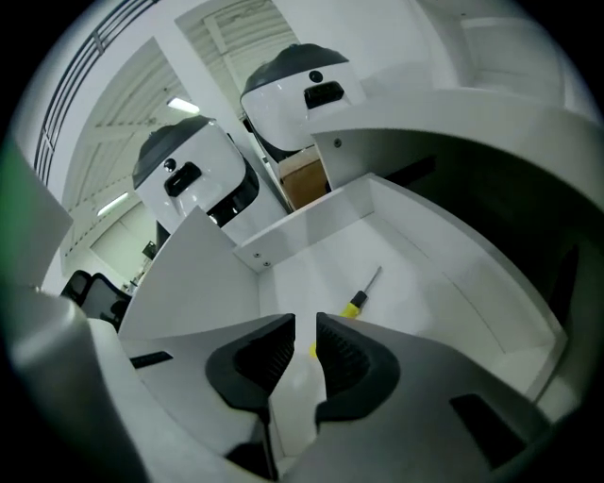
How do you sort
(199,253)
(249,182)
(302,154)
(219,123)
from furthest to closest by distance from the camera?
(219,123) → (249,182) → (302,154) → (199,253)

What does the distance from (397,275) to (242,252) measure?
0.899 feet

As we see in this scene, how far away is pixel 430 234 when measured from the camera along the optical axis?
157mm

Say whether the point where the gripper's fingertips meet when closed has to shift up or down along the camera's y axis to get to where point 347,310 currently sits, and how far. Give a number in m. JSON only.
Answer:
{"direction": "down", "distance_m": 0.037}

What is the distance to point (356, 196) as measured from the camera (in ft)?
0.85

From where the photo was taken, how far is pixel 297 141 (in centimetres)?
49.8

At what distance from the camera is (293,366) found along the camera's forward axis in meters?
0.17

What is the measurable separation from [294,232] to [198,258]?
0.558 feet

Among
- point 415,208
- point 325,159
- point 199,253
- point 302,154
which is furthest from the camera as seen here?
point 302,154

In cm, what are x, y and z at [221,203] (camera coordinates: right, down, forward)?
(-38.3, -18.6, 58.6)

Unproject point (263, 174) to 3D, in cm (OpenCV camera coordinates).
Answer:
(-37.2, -62.8, 118.3)

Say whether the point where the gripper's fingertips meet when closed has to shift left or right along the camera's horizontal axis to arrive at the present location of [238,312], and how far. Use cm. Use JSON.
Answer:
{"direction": "left", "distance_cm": 10.1}

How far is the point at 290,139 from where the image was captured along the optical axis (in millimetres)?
495

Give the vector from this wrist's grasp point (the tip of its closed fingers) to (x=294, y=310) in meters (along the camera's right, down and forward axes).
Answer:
(-0.010, 0.058, 0.117)

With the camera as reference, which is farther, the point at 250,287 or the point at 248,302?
the point at 250,287

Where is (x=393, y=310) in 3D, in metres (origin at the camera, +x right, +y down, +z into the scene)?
(0.116, 0.089, 0.162)

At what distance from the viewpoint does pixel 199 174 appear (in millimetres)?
488

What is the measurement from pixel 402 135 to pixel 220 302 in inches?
17.85

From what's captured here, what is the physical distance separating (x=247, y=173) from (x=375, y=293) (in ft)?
2.35

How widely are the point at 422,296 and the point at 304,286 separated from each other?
18.3cm

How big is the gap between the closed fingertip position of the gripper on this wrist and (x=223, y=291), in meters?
0.15

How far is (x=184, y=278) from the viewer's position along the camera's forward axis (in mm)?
149

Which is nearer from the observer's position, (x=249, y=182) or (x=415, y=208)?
(x=415, y=208)

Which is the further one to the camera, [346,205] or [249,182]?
[249,182]

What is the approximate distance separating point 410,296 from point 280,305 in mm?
204

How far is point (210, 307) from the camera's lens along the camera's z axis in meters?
0.17

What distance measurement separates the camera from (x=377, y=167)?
253 millimetres
